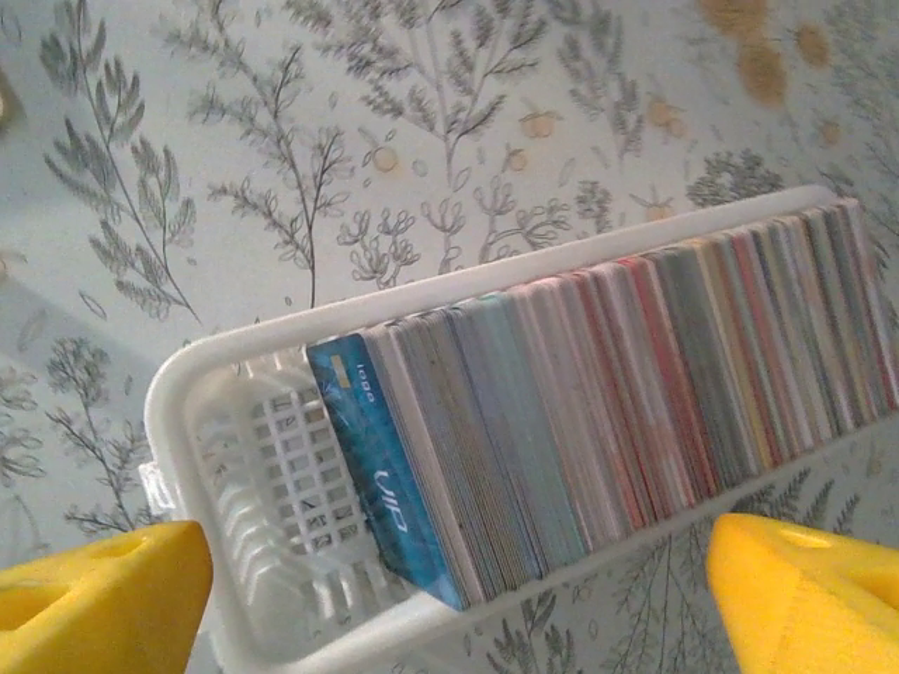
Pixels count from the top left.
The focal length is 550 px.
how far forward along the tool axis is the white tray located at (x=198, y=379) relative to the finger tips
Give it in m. 0.061 metres.
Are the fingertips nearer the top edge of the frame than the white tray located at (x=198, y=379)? No.
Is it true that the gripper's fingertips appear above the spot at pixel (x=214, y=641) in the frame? Yes.
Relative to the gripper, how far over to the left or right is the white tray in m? 0.070 metres left.
